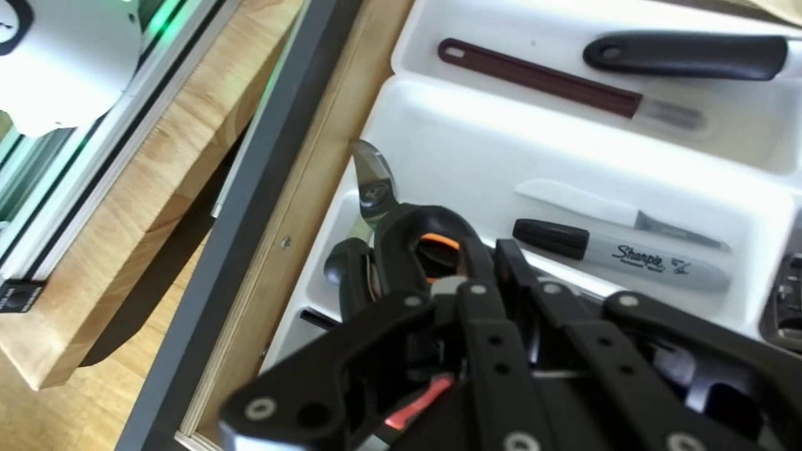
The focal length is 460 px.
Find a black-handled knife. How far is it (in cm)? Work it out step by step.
Location: (666, 54)
Endpoints: (692, 77), (693, 33)
Apparent size = sqrt((693 - 692)^2 + (77 - 33)^2) = 44 px
Actual size ≈ 2.8 cm
Depth = focal length * actual size / apparent size = 460 * 2.8 / 44 = 29.3 cm
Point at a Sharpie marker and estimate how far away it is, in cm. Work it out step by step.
Location: (658, 265)
Endpoints: (617, 270), (625, 240)
Apparent size = sqrt((625 - 617)^2 + (270 - 240)^2) = 31 px
Actual size ≈ 2.1 cm
Depth = focal length * actual size / apparent size = 460 * 2.1 / 31 = 31.2 cm
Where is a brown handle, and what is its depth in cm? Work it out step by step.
Location: (460, 54)
Endpoints: (438, 46), (637, 107)
Apparent size = sqrt((637 - 438)^2 + (107 - 46)^2) = 208 px
Actual size ≈ 15.5 cm
Depth = focal length * actual size / apparent size = 460 * 15.5 / 208 = 34.3 cm
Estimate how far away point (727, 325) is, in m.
0.28
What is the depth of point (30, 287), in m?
0.45
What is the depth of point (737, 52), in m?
0.29
